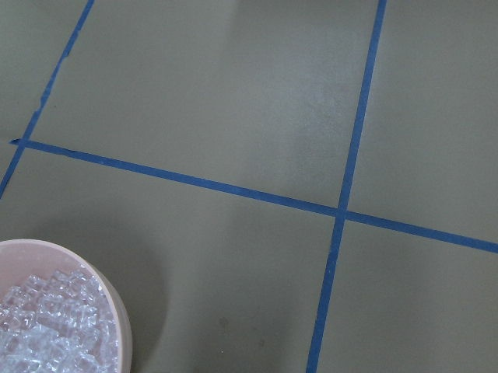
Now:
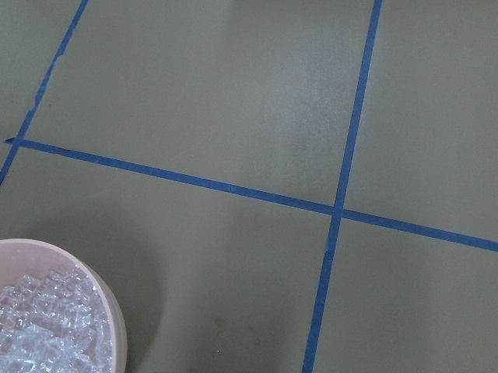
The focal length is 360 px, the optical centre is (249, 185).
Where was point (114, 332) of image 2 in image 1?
[120, 333]
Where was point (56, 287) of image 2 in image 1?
[62, 288]
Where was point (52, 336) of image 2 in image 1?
[58, 336]
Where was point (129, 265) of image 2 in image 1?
[134, 265]
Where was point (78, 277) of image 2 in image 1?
[83, 278]
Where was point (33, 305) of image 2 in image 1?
[38, 304]
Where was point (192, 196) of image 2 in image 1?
[196, 197]
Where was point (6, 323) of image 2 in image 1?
[12, 323]
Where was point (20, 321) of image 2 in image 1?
[26, 321]
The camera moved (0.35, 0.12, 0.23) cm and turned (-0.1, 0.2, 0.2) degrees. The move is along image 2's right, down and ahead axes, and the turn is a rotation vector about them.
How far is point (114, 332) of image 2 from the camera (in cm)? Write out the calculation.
Same point in image 1: (120, 333)
Lens distortion: small
With the camera's turn undone = (120, 333) rotated by (0.1, -0.2, -0.2) degrees = (119, 333)
Shift in x = 119 - 114 = 5 px, too small to triangulate
Depth ≈ 28.7 cm
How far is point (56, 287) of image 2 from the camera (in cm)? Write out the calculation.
Same point in image 1: (62, 288)
Lens distortion: small
With the camera's turn undone = (62, 288) rotated by (0.1, -0.2, -0.2) degrees = (61, 288)
Shift in x = 61 - 56 = 5 px, too small to triangulate
Depth ≈ 35.9 cm
